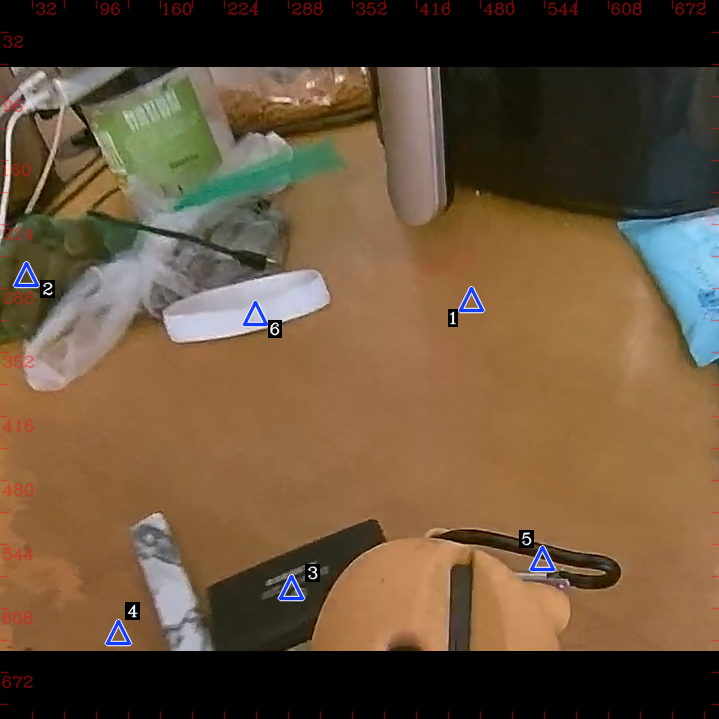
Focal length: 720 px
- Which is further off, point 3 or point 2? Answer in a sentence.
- Point 2 is more distant.
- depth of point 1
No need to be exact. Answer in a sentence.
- I'd say 359 mm.
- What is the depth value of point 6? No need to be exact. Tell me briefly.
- About 384 mm from the camera.
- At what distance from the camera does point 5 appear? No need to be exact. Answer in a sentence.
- The camera is 243 mm from point 5.
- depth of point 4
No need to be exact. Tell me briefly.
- Maybe 265 mm.
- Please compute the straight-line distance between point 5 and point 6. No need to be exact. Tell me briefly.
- About 208 mm.
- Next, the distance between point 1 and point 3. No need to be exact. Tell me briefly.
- 178 mm
